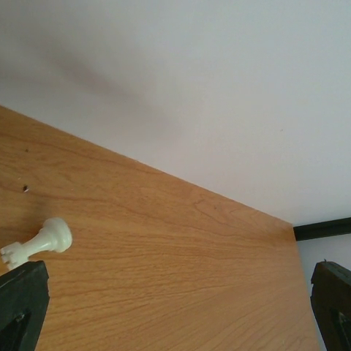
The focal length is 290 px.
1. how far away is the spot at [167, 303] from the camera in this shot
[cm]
20.8 cm.
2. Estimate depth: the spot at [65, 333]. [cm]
14.0 cm.
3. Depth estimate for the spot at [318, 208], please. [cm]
46.8 cm.
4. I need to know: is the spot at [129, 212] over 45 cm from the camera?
No.
